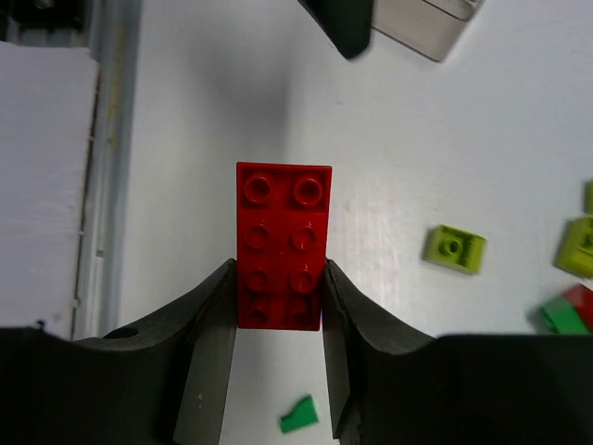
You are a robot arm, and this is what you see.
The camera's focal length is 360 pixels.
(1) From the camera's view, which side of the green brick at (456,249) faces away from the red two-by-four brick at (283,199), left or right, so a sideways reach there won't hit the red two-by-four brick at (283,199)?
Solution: right
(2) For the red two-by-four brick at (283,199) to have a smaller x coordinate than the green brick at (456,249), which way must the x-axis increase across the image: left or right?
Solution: right
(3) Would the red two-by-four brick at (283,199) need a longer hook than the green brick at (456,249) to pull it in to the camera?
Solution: no
